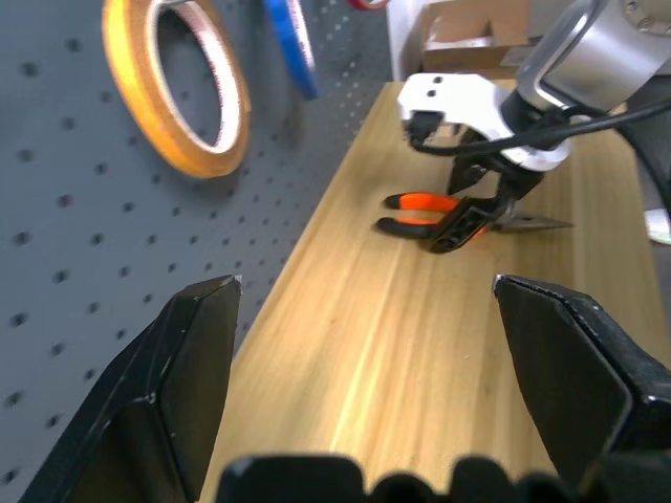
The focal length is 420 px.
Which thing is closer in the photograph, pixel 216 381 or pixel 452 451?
pixel 216 381

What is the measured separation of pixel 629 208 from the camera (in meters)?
0.356

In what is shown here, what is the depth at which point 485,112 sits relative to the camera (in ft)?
0.907

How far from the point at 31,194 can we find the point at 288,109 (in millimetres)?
224

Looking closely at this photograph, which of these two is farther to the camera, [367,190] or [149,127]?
[367,190]

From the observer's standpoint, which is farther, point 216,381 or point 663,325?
point 663,325

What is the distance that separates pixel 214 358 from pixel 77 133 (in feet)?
0.513

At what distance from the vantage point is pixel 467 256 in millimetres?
352

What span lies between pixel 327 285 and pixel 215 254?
105 mm

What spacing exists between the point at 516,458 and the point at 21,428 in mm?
255

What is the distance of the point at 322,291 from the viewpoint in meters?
0.349

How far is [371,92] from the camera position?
1.782ft

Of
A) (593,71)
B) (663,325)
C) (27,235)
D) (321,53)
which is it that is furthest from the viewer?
(321,53)

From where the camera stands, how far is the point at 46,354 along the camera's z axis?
186 mm

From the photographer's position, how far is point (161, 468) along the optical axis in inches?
2.54

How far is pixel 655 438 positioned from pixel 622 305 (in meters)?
0.282

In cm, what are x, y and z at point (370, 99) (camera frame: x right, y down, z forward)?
(4.7, -20.3, 53.9)

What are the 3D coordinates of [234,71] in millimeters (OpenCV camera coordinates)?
(-61, -111, 249)

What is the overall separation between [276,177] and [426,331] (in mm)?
174

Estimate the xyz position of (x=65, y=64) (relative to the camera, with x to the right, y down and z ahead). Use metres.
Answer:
(-0.116, -0.082, 0.176)

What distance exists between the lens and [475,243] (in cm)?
35.9

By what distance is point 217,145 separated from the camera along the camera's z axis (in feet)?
0.804

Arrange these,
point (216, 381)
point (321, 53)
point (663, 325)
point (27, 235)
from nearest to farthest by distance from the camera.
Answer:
point (216, 381) < point (27, 235) < point (663, 325) < point (321, 53)
